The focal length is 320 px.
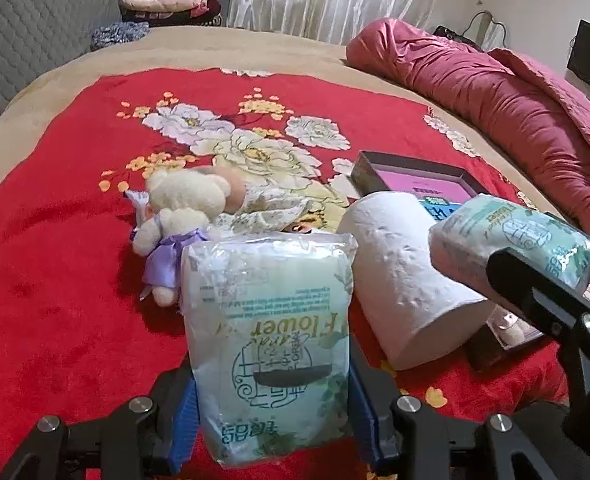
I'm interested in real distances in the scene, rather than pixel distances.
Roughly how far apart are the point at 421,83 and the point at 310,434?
3.989ft

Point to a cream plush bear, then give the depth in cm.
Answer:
(175, 218), 21.1 cm

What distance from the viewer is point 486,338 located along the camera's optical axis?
0.22m

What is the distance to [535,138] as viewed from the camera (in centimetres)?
67.5

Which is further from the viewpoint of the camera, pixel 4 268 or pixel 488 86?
pixel 488 86

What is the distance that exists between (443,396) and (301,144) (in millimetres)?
392

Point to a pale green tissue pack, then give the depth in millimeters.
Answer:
(266, 338), 89 millimeters

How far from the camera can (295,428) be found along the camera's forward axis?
0.09m

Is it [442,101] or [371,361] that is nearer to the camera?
[371,361]

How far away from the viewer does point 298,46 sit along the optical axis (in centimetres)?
129.8

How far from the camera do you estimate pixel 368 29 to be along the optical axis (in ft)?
3.46

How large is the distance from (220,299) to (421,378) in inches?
7.95

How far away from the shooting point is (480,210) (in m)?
0.14

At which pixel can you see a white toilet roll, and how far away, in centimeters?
(405, 275), 20.8 centimeters

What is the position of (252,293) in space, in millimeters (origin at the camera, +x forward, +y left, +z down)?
(90, 12, 15)

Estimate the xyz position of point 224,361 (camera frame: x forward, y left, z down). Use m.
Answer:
(0.087, 0.020, 0.035)

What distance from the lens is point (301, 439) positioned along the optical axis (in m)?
0.09

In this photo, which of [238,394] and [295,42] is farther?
[295,42]

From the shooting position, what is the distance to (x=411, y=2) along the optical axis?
2403 millimetres

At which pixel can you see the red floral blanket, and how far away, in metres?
(17,285), 0.187 metres

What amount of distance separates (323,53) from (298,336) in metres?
1.47
